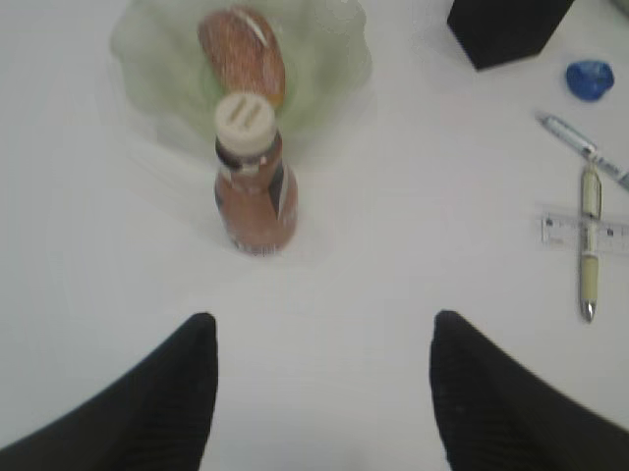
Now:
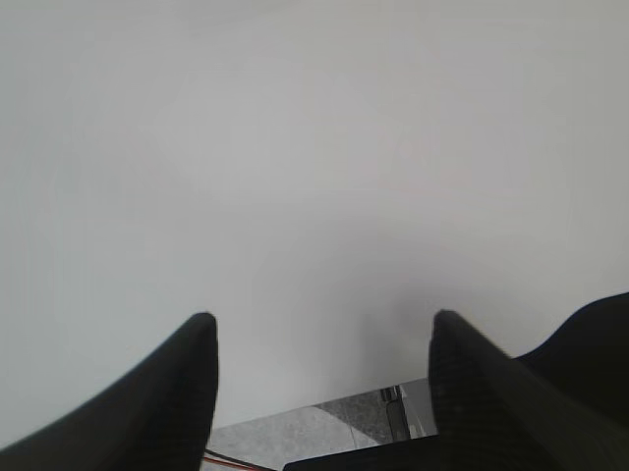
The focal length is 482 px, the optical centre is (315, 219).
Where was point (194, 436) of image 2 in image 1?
on the gripper
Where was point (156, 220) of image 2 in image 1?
out of view
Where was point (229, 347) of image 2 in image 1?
out of view
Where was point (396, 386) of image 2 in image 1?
out of view
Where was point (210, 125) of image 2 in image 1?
hidden
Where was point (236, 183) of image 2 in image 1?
hidden
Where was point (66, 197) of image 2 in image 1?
out of view
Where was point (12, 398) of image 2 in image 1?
out of view
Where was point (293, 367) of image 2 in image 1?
out of view
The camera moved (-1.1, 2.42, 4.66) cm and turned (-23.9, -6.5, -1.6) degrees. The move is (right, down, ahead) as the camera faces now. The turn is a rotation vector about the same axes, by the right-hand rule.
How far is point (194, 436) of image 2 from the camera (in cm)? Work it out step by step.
In image 1: it moves with the camera, so can't triangulate
Estimated depth ≈ 10.0 cm
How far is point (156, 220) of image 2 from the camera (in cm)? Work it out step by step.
In image 1: out of view, so can't triangulate
Estimated depth ≈ 34.5 cm
